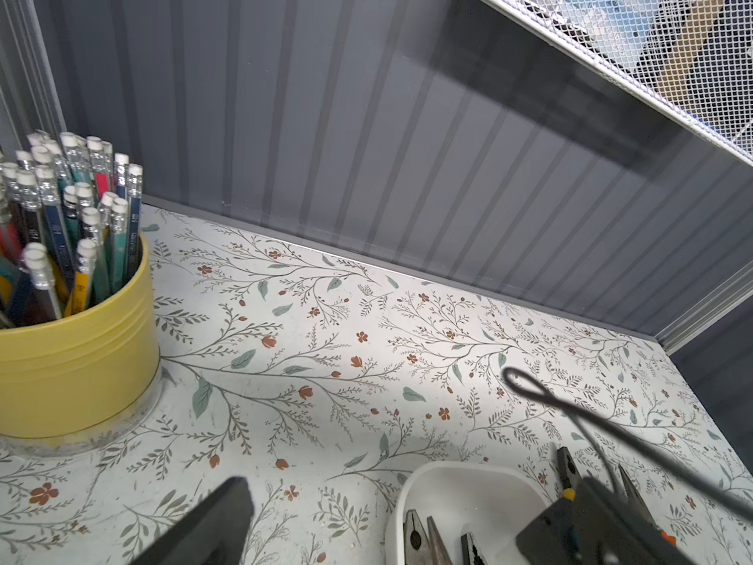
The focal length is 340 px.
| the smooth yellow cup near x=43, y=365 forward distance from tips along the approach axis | 9.1 centimetres |
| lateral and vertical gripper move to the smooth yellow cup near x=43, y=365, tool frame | Left by 20.5 centimetres; down by 2.7 centimetres |
